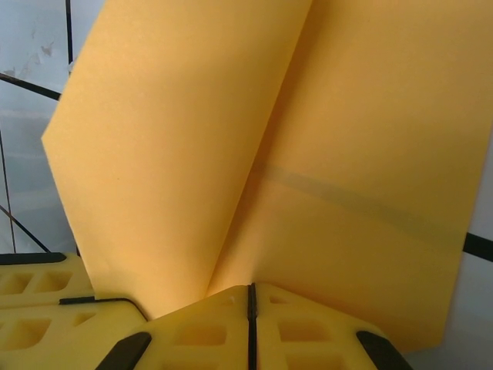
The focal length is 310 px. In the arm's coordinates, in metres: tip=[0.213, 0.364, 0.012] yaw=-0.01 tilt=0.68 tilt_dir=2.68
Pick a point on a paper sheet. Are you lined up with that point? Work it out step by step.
Paper sheet: at (353, 213)
Spot straight below the gripper: (257, 297)
Gap right in the picture ≈ 0.029 m
Gap up in the picture ≈ 0.031 m
Picture right, in the arm's axes = (cos(yaw), sin(yaw)) = (cos(-0.01), sin(-0.01)) = (1.000, -0.010)
Picture up, in the arm's axes = (-sin(yaw), cos(yaw)) = (0.010, 1.000)
Move = gap right × picture right + gap up × picture up = 0.029 × (1.000, -0.010) + 0.031 × (0.010, 1.000) = (0.029, 0.031) m
New position = tip + move = (0.213, 0.364) + (0.029, 0.031) = (0.242, 0.395) m
Length of the move = √(0.029² + 0.031²) = 0.042 m
Lined up (within 0.02 m)? 0.042 ≥ 0.02, so no
